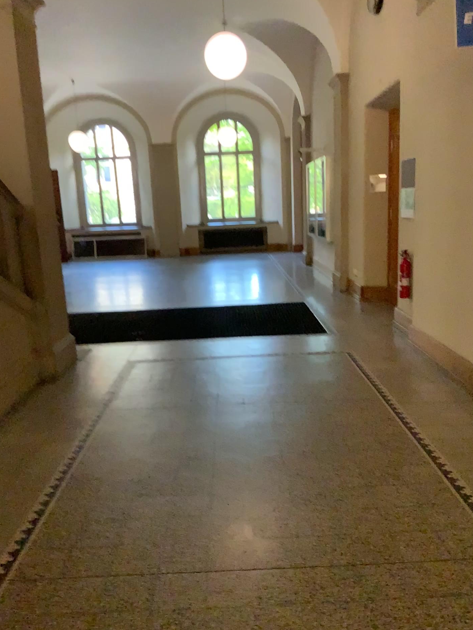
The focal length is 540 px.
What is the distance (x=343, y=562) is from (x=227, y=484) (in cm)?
80

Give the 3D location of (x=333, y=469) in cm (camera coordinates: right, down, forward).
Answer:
(53, 84, 294)

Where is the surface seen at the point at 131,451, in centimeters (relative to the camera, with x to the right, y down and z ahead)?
(-63, 83, 325)

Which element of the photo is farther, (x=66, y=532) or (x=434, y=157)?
(x=434, y=157)

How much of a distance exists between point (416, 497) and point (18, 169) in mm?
3828

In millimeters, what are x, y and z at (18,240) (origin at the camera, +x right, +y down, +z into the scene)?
(-1782, -609, 4374)

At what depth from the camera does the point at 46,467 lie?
10.2ft

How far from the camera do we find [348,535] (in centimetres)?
237

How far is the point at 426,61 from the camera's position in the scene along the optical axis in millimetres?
4575

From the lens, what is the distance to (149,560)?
89.1 inches

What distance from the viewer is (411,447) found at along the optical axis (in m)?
3.15

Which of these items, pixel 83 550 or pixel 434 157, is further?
pixel 434 157

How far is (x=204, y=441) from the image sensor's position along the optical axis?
11.0ft

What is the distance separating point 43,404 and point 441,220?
137 inches

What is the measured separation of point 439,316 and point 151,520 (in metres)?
3.02

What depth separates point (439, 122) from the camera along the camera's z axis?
4331 millimetres

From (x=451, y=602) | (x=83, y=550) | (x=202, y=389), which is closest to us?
(x=451, y=602)

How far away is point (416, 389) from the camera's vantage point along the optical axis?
4.07 meters

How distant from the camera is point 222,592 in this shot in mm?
2066

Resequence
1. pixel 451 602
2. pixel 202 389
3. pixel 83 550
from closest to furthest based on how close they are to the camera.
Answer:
pixel 451 602
pixel 83 550
pixel 202 389

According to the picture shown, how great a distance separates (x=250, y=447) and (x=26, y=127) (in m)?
3.16

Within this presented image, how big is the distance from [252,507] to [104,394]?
2028 millimetres

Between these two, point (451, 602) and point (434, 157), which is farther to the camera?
point (434, 157)
